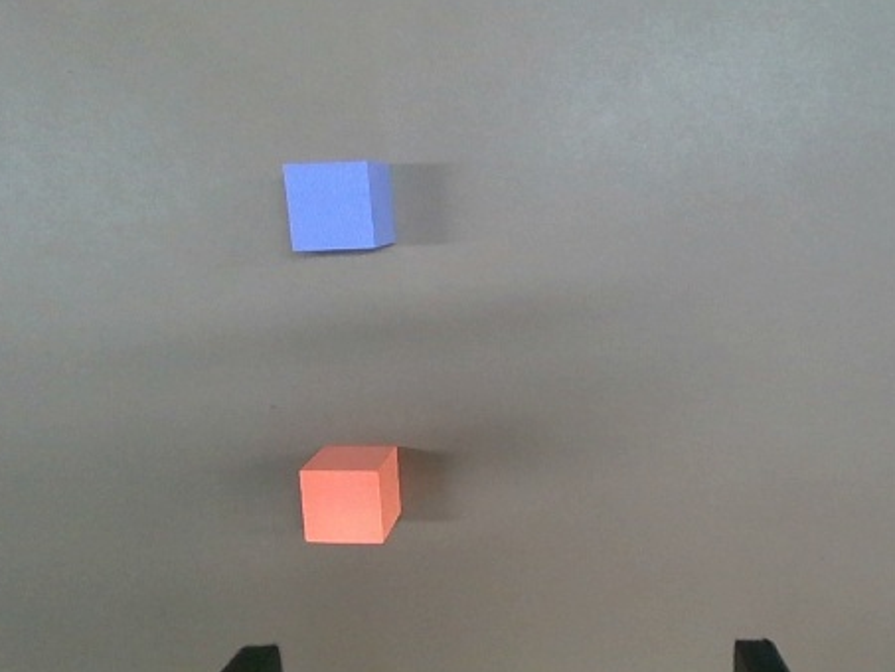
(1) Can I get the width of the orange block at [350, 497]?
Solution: approx. 7.3 cm
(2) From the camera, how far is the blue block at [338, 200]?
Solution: approx. 52.9 cm
